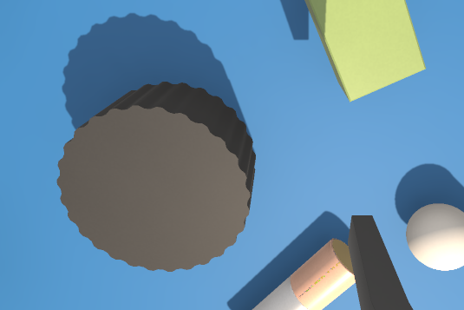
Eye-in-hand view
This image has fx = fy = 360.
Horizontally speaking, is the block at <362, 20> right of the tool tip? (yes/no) yes
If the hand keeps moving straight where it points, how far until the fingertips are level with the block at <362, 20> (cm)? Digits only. 3.6
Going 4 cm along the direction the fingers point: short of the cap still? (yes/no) no
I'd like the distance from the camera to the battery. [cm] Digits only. 14.5
